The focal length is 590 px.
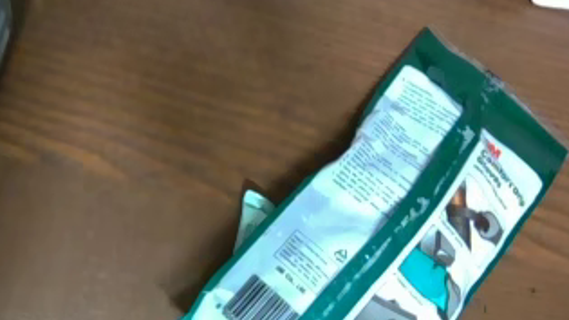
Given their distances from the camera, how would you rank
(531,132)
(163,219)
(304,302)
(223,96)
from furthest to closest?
(531,132), (223,96), (163,219), (304,302)

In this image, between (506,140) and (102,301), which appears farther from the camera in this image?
(506,140)

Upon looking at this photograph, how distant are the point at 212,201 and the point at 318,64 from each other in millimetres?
127

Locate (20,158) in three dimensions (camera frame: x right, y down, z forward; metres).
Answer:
(-0.173, -0.001, 0.365)

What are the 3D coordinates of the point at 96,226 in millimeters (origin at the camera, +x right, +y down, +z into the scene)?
(-122, 43, 367)

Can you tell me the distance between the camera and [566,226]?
1.477ft

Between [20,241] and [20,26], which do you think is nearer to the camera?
[20,241]

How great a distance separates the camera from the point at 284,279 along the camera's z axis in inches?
13.55

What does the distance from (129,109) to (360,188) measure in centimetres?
16.1

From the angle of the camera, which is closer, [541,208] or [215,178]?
[215,178]

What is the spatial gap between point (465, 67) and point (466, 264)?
14.4 cm

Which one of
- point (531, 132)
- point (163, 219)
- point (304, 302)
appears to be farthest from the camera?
point (531, 132)

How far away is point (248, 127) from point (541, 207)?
220mm

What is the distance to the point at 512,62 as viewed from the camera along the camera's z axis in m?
0.47

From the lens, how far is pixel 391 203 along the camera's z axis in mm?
377

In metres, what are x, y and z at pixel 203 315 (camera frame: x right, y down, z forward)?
(-0.047, 0.089, 0.330)

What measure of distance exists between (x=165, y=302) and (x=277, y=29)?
20.7cm

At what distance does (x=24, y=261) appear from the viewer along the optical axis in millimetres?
352

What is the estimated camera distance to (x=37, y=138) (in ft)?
1.22

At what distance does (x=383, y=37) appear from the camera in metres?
0.45

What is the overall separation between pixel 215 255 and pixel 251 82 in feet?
0.41

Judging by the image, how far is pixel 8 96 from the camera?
0.37 meters

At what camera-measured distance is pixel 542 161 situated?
43.7cm
